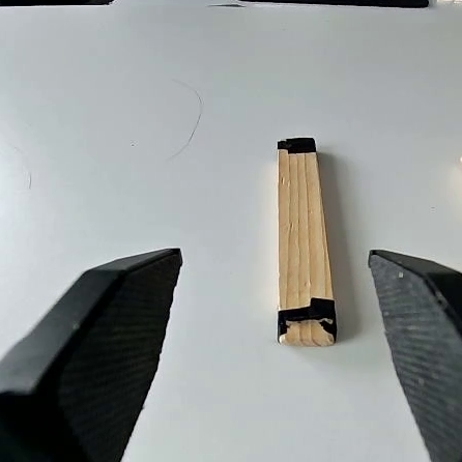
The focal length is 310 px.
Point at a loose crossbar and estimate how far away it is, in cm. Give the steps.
Location: (305, 238)
Edges: (278, 242), (327, 242)
Apparent span = 327 - 278 = 49 px
True span ≈ 2.4 cm
Depth = focal length × true span / apparent span = 310 × 2.4 / 49 = 15.2 cm
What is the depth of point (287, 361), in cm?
12.9
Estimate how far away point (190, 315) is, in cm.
14.1
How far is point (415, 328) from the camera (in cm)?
7.1
